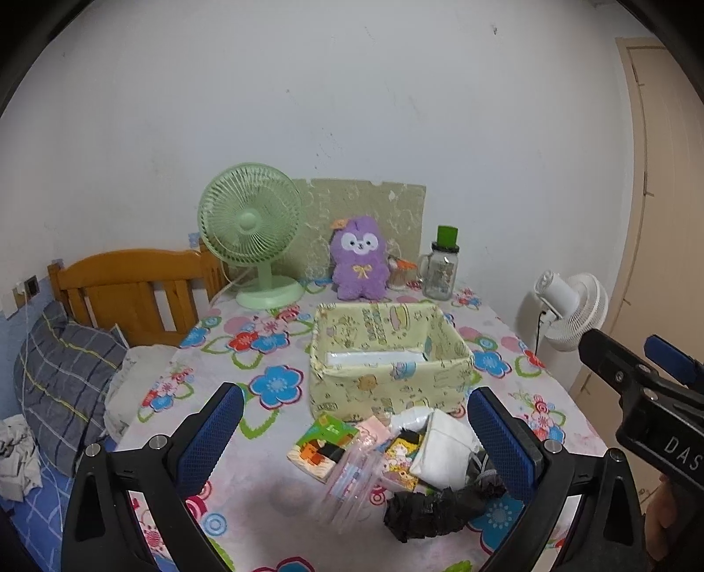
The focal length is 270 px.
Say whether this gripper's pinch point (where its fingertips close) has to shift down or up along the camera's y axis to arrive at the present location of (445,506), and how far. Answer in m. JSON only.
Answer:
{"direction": "down", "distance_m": 0.146}

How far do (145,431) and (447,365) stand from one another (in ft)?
1.353

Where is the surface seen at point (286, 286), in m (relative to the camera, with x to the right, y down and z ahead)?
(-0.173, -0.052, 0.666)

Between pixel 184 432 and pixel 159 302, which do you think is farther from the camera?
pixel 159 302

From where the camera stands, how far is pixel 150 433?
0.261 metres

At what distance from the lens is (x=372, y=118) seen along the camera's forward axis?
0.585 metres

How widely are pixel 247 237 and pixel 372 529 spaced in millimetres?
504

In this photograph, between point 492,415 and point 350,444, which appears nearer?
point 492,415

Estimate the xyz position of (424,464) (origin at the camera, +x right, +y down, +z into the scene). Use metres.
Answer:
(0.068, 0.155, 0.228)

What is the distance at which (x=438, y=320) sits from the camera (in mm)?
407

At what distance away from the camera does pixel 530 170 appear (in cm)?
66.0

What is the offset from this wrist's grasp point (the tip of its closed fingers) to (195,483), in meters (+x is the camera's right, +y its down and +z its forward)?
(-0.049, 0.020, -0.071)

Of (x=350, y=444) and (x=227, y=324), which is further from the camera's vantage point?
(x=227, y=324)

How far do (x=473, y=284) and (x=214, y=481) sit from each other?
0.853 meters

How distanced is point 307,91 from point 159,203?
1.740 feet

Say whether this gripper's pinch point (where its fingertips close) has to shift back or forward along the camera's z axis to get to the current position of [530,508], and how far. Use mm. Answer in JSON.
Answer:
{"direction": "back", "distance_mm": 89}

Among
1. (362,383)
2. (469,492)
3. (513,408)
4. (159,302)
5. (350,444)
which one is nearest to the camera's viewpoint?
(469,492)

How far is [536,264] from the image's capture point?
0.811m

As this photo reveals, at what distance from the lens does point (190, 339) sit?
47.2 centimetres

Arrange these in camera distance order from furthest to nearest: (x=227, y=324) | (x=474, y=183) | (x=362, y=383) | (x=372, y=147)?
(x=474, y=183)
(x=372, y=147)
(x=227, y=324)
(x=362, y=383)

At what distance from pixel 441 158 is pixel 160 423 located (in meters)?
0.853

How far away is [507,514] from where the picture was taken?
19.5 cm

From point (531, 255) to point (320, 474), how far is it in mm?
930

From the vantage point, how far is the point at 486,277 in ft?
2.686

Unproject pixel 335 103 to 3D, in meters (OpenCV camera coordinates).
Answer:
(-0.052, -0.531, 0.557)

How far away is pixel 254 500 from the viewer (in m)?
0.219

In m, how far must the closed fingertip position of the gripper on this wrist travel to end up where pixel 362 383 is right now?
0.170
